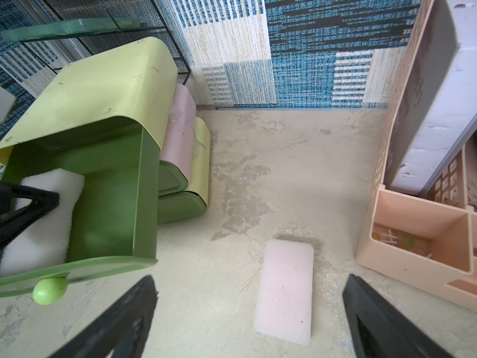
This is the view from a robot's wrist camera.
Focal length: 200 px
1. What lateral offset do the fingertips have to make up to be aligned with the sponge at pixel [37, 250] in inches? Leave out the unit. Count left as positive.
+8.8
2. Could you estimate how far the sponge at pixel [37, 250] is from the camera in inches? Leave out the unit.
8.2
